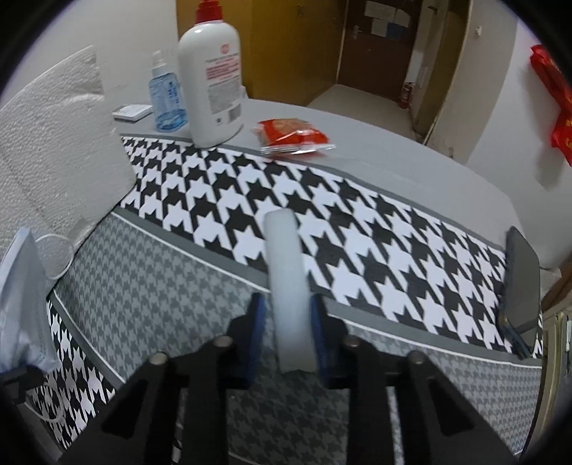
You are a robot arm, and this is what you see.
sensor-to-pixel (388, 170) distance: 21.4 centimeters
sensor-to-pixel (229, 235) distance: 15.8 centimeters
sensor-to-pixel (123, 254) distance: 14.4 centimeters
